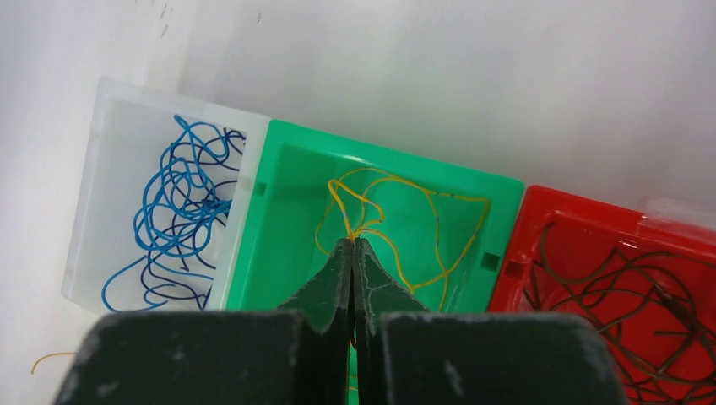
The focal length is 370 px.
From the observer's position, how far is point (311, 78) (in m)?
0.26

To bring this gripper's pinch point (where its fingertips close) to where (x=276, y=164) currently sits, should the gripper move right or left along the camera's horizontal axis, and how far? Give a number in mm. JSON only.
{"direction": "left", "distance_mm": 37}

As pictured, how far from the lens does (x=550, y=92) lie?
0.21 meters

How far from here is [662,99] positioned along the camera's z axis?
192 millimetres

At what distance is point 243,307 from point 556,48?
0.23 meters

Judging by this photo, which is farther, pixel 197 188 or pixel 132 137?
pixel 197 188

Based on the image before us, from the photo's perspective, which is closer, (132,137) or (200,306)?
(132,137)

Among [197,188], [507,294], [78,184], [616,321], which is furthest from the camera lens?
[78,184]

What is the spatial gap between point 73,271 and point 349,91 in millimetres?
211

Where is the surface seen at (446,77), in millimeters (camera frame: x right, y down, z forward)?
(56, -79, 227)

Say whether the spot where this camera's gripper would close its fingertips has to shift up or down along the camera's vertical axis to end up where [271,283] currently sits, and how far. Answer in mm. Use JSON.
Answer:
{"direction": "down", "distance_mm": 28}

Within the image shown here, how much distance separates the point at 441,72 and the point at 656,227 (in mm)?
145

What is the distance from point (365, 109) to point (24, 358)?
424 millimetres

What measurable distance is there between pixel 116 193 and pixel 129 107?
5.6 cm

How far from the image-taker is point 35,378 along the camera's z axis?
0.36m

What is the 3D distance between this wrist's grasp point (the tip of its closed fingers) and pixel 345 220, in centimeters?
9.3

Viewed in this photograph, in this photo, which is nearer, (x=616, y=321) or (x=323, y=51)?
(x=616, y=321)

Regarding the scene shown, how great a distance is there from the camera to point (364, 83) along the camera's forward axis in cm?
24.4

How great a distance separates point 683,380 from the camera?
180 mm

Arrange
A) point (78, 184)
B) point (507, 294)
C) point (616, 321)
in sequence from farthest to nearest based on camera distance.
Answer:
point (78, 184) → point (616, 321) → point (507, 294)

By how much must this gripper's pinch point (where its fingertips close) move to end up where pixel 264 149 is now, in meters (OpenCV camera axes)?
(-0.043, -0.043, 0.030)

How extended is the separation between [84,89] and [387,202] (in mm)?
300

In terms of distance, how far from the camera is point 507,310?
14.6 centimetres

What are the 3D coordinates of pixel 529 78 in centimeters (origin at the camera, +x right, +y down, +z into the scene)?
(10.1, -7.3, 21.2)

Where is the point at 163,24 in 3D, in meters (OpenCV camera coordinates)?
(-0.158, -0.148, 0.297)

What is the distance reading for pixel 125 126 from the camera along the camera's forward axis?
22.7 centimetres

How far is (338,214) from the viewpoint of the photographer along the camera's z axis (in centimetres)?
24.7
